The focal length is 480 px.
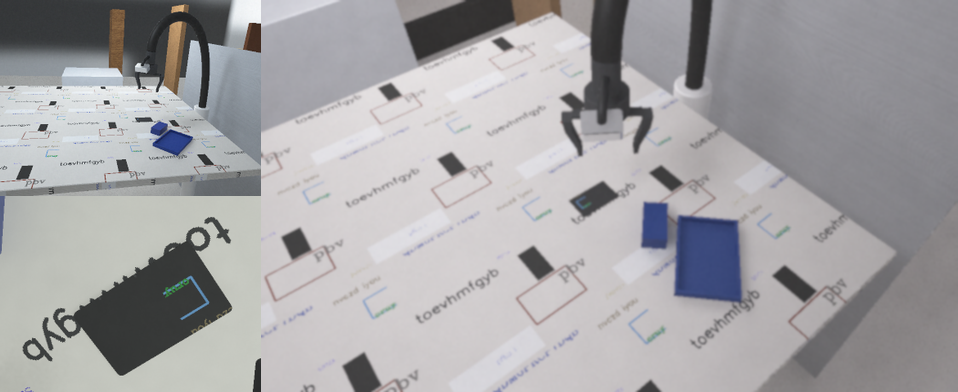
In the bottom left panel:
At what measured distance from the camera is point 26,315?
0.993 ft

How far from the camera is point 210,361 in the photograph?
315mm

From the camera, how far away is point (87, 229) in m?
0.284

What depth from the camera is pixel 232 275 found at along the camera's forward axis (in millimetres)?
295

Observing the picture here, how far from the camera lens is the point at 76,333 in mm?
307

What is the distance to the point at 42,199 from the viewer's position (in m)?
0.277

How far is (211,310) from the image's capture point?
11.88 inches
